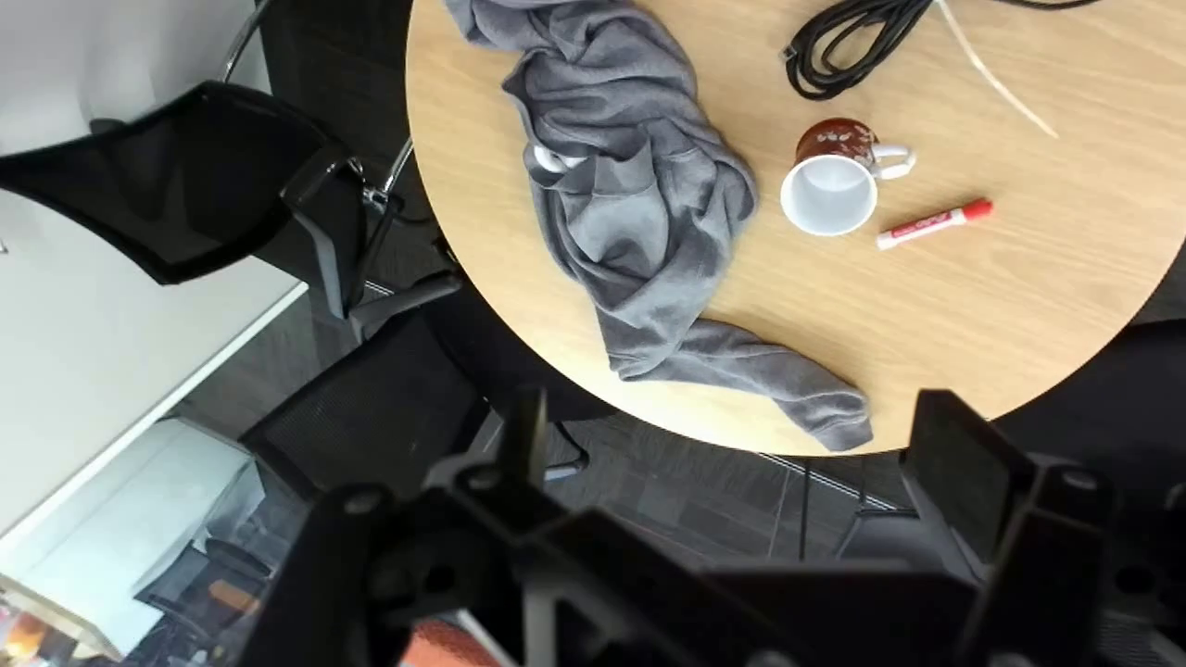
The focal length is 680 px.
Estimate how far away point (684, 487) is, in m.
2.493
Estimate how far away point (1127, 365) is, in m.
1.109
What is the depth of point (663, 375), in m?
1.045
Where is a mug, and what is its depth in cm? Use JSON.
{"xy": [829, 183], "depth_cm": 76.3}
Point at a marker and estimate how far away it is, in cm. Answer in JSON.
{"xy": [977, 209], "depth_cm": 73.2}
